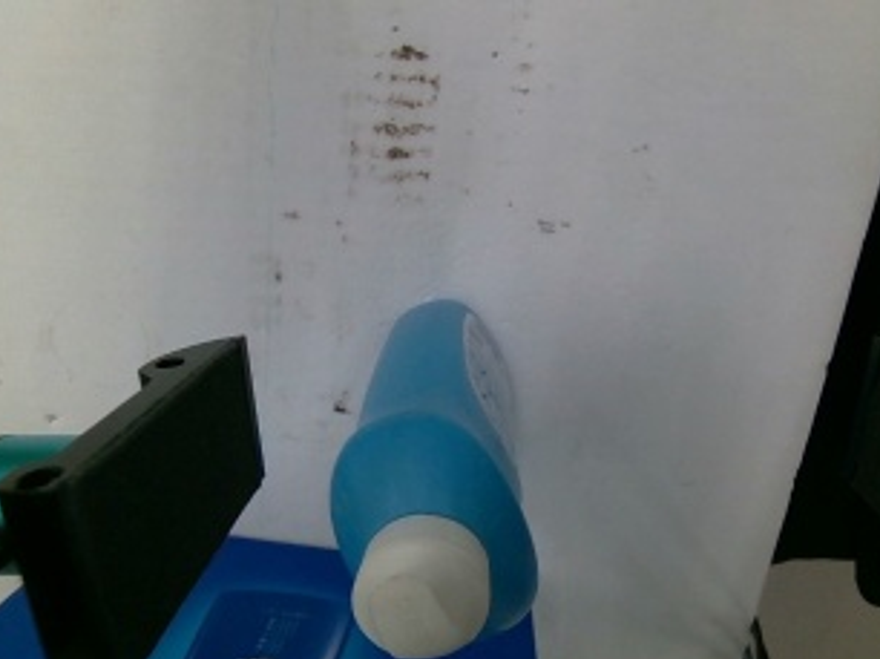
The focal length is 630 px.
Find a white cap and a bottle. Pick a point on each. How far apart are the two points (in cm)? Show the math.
White cap: pixel (424, 574), depth ≈ 14.1 cm
Bottle: pixel (432, 530), depth ≈ 15.1 cm
Gap across the image ≈ 0.7 cm
Depth gap = 15.1 - 14.1 = 1.0 cm
Straight-line distance = √(gap across the image² + depth gap²) = √(0.7² + 1.0²) = 1.2 cm
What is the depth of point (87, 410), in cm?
33.1
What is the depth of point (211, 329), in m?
0.320
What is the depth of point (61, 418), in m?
0.331
